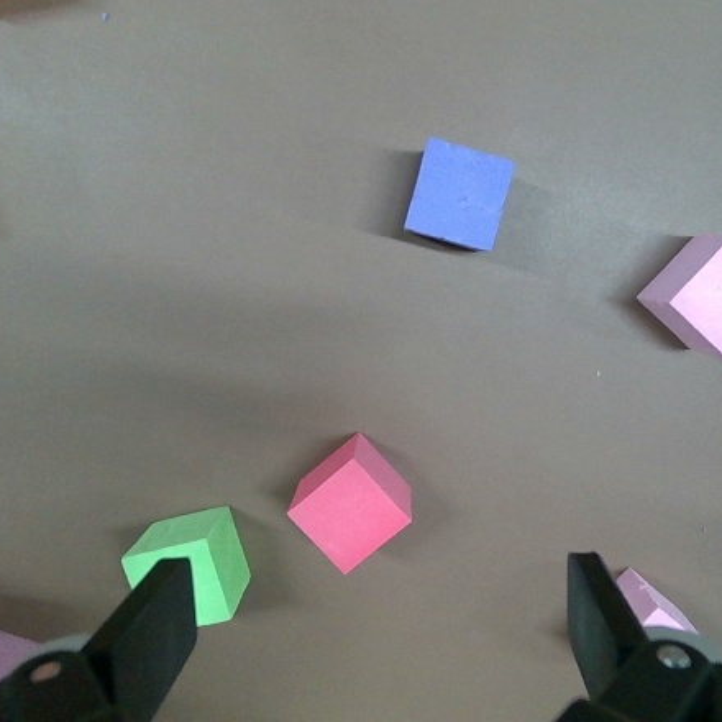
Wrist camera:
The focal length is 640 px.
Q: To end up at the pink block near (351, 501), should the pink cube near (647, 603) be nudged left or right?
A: Left
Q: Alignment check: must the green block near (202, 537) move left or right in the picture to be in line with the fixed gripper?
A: Right
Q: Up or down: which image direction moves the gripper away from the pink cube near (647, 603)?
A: Up
